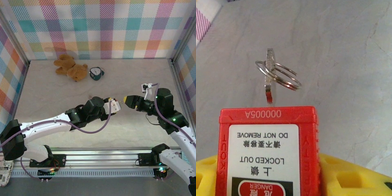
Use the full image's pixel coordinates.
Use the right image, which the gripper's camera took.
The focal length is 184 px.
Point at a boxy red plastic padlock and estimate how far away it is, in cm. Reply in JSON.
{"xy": [268, 119], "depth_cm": 6.6}
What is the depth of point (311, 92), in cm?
33.9
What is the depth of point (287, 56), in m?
0.413
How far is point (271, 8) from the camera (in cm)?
53.9
